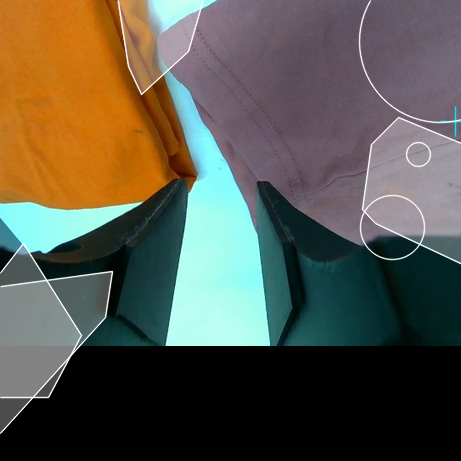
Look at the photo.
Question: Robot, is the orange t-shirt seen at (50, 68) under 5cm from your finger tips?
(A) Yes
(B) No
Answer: B

